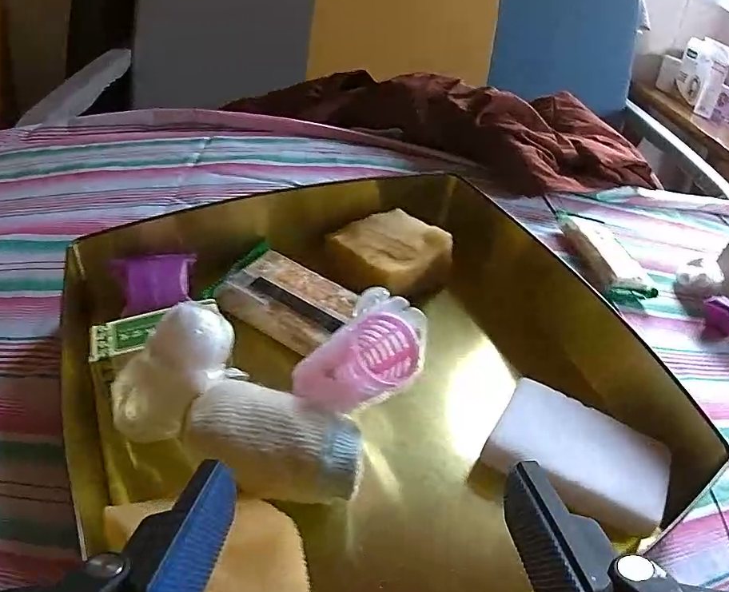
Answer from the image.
[request] Using depth, how far is the surface at column 100, row 49 from the surface at column 308, row 192?
A) 51.7 centimetres
B) 92.6 centimetres
[reply] B
[request] Which lies at the greater depth: the surface at column 499, row 466 or the surface at column 308, row 192?
A) the surface at column 308, row 192
B) the surface at column 499, row 466
[reply] A
[request] Which of the surface at column 665, row 4 or the surface at column 255, row 533 is the shorter distance from the camera?
A) the surface at column 665, row 4
B) the surface at column 255, row 533
[reply] B
[request] From the surface at column 499, row 466, how far is the surface at column 386, row 223?
A) 40.3 centimetres
B) 17.7 centimetres
C) 60.8 centimetres
D) 26.7 centimetres
[reply] B
